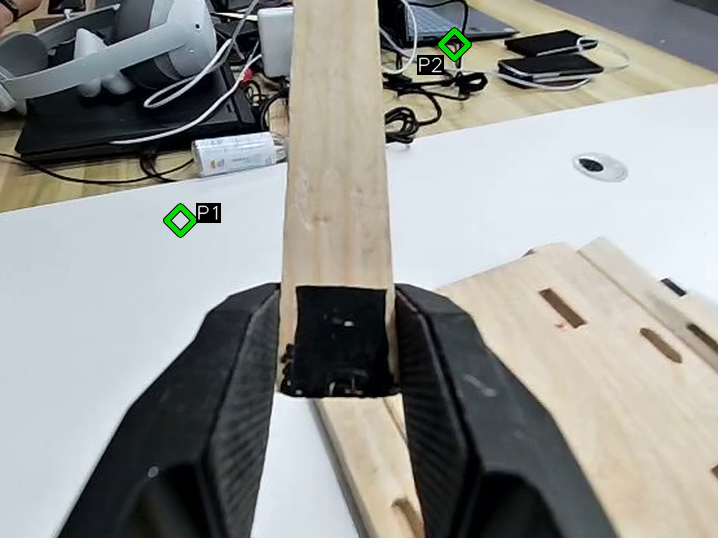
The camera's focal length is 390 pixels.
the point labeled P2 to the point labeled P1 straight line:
67.2 centimetres
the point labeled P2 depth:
78.9 centimetres
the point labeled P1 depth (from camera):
37.1 centimetres
